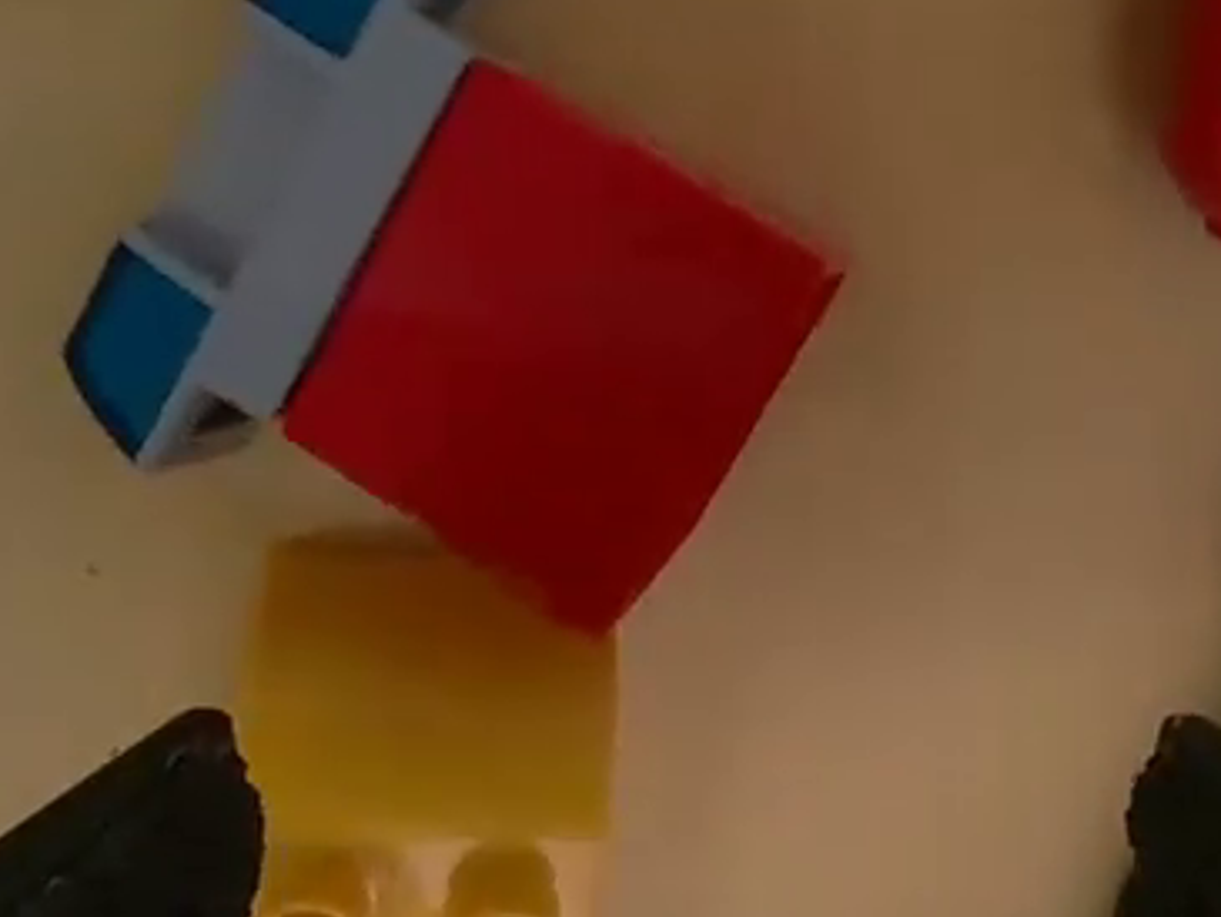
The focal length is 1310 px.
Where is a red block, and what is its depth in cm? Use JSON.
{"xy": [563, 336], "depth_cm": 9.7}
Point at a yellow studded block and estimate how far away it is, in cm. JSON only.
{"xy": [429, 721], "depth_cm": 11.3}
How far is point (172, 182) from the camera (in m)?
0.107
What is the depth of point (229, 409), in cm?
11.0
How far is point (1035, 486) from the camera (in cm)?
13.9
